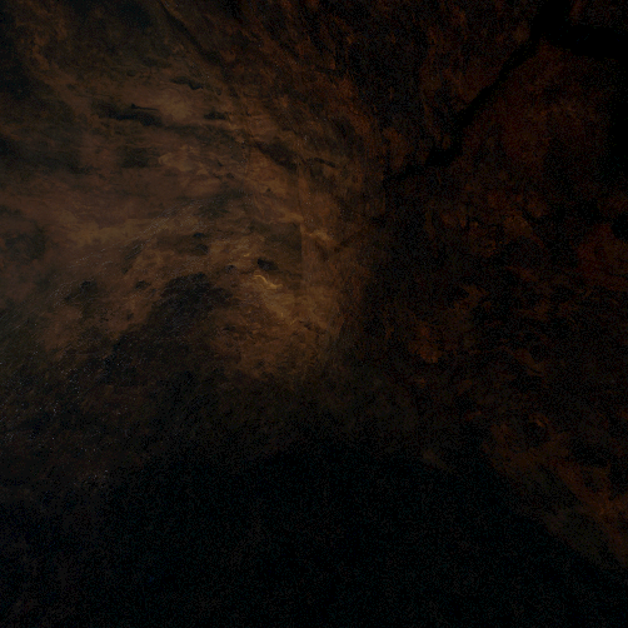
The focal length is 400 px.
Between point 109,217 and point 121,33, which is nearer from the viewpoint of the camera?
point 121,33

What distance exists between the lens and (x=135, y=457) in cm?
344

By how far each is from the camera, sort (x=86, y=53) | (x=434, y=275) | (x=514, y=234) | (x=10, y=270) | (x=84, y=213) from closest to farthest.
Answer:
(x=514, y=234) < (x=434, y=275) < (x=86, y=53) < (x=10, y=270) < (x=84, y=213)

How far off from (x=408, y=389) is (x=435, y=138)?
158 cm

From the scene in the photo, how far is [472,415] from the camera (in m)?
2.64

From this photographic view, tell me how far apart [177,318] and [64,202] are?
2.92m

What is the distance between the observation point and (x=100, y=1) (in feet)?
15.9

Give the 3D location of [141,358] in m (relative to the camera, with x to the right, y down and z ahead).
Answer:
(-1.75, 0.45, 4.23)

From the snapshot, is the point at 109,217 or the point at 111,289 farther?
the point at 109,217

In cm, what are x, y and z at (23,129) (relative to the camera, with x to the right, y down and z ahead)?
(-352, -225, 513)

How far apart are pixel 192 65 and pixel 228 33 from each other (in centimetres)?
184

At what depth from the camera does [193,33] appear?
438 cm

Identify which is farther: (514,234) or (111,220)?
(111,220)

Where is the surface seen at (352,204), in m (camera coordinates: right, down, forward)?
(0.36, -1.00, 3.65)

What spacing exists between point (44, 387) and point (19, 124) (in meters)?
3.25

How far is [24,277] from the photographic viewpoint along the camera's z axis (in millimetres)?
5648

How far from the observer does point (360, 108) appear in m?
3.08

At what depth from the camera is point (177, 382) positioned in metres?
3.97

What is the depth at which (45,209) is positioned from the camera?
590cm

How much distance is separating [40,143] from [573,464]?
6573mm

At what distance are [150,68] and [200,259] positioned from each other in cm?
270

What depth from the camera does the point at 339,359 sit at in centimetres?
330

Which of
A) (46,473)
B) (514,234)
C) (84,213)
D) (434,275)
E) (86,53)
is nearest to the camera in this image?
(514,234)
